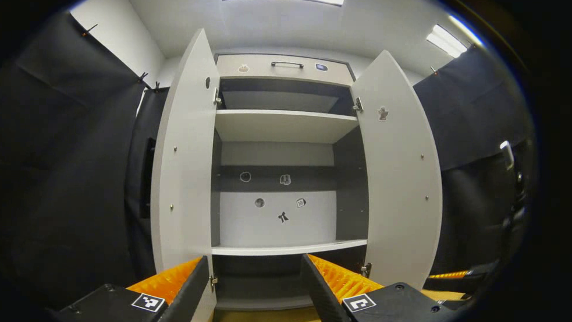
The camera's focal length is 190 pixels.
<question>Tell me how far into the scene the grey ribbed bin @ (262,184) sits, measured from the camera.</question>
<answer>I'd need a view that shows the grey ribbed bin, and this one doesn't.</answer>
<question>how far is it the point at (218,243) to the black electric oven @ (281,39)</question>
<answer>I can't answer that: there isn't a black electric oven in the photo.</answer>
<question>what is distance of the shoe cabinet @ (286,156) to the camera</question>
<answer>~72.6 centimeters</answer>
